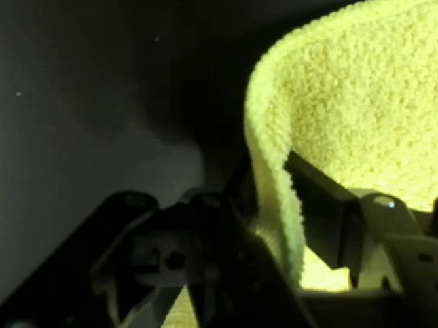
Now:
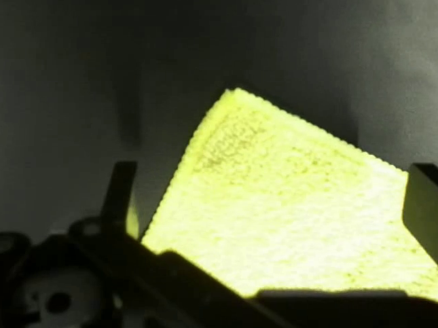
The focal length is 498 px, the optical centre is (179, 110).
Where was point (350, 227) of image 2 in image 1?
out of view
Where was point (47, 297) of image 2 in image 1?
on the gripper
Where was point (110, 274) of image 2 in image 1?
on the gripper
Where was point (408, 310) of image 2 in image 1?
on the gripper
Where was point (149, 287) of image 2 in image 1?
on the gripper
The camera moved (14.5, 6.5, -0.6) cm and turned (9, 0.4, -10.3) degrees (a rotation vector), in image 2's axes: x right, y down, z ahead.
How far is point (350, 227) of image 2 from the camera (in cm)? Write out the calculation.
Same point in image 1: out of view, so can't triangulate
Estimated depth ≈ 18.9 cm
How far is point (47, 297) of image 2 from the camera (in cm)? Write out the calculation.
Same point in image 1: it moves with the camera, so can't triangulate
Estimated depth ≈ 11.1 cm
